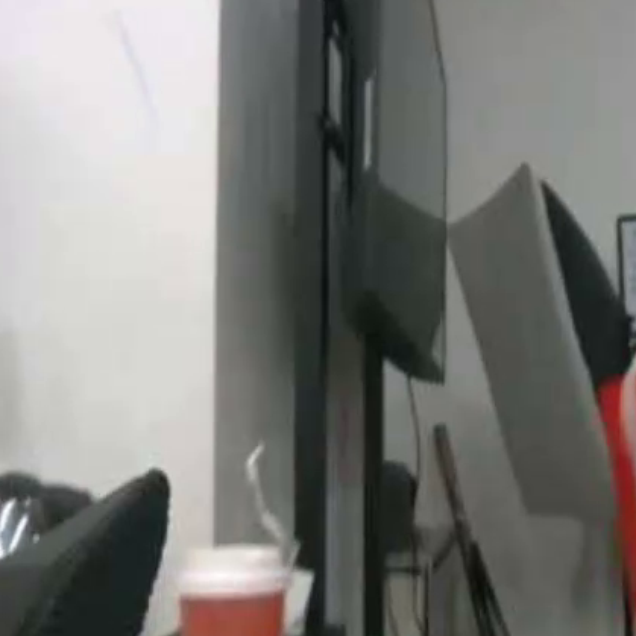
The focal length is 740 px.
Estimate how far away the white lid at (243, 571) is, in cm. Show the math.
True size ≈ 7.8 cm
Endpoints: (181, 571), (290, 571)
Apparent size = 290 - 181 = 109 px
Depth = focal length * true size / apparent size = 740 * 7.8 / 109 = 53.0 cm
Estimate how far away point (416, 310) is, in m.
1.265
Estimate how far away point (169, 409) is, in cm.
97.0
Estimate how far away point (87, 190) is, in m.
0.996
